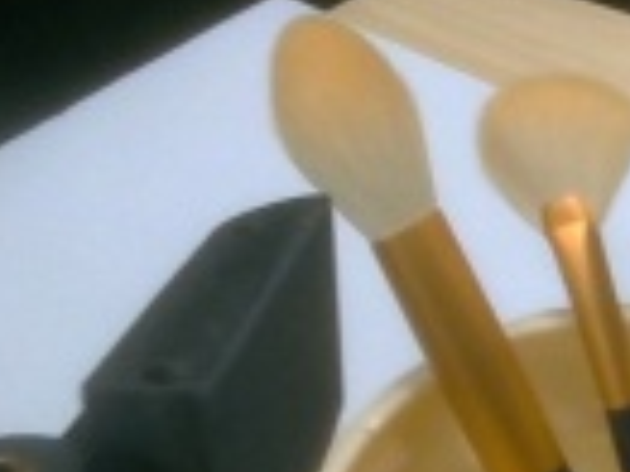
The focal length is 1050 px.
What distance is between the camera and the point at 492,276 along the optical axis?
13.20 inches

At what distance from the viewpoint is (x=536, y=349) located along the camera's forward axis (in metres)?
0.176

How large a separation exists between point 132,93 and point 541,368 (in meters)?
0.350

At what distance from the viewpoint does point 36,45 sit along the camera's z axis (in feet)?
2.911

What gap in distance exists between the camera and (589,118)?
0.528ft

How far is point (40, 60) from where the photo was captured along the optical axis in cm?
89.4

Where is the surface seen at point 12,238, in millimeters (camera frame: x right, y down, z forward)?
(-111, 0, 429)

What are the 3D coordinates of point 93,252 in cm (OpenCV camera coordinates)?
(-7.7, 0.6, 40.7)

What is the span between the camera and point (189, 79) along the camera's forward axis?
0.491 m

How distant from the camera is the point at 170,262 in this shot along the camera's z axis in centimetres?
39.0

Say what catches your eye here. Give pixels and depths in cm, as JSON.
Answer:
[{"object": "larger brush", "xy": [420, 272], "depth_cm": 16.1}, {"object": "smaller brush", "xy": [603, 291], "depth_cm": 16.4}]

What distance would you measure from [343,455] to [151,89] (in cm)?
34.9

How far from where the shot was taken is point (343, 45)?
0.162 m
